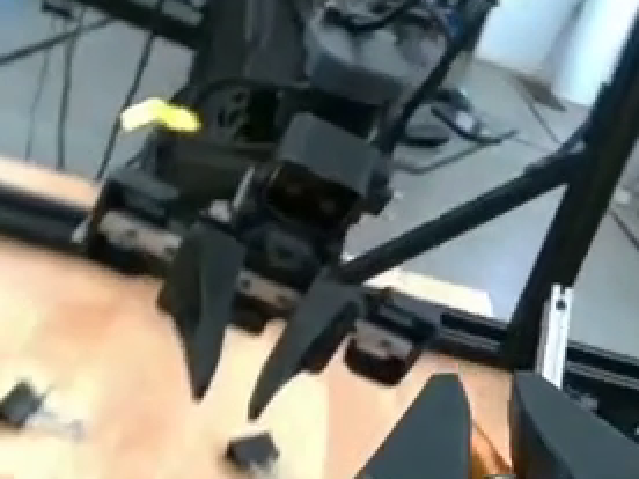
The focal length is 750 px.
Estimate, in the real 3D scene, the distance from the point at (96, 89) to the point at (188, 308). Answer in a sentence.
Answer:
The distance separating the point at (96, 89) and the point at (188, 308) is roughly 146.7 inches.
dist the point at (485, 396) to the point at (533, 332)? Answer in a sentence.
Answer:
Taking depth into account, the point at (485, 396) and the point at (533, 332) are 3.3 inches apart.
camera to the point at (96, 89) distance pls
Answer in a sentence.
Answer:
The distance from the camera to the point at (96, 89) is 152.5 inches.
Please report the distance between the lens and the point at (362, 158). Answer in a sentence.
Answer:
The distance from the camera to the point at (362, 158) is 14.7 inches.
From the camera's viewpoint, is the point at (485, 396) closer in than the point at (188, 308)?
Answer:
no
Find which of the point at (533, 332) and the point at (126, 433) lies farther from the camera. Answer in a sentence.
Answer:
In this photo, of the point at (533, 332) and the point at (126, 433), the more distant one is the point at (533, 332).
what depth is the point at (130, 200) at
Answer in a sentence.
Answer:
The point at (130, 200) appears at a camera distance of 15.1 inches.
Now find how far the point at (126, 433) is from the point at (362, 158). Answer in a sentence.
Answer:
The real-world distance between the point at (362, 158) and the point at (126, 433) is approximately 10.8 inches.
